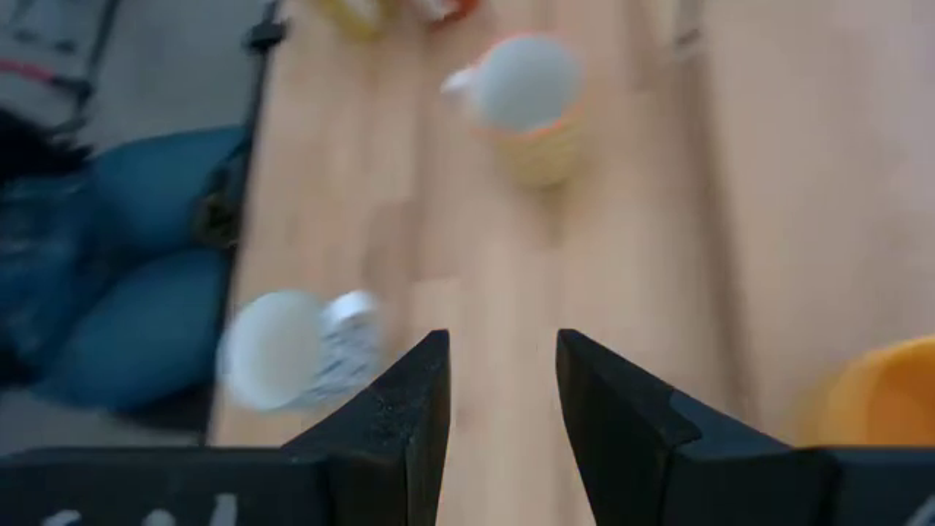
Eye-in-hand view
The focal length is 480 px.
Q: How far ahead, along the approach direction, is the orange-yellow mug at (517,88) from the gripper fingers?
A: about 295 millimeters
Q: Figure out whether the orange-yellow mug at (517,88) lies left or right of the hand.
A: right
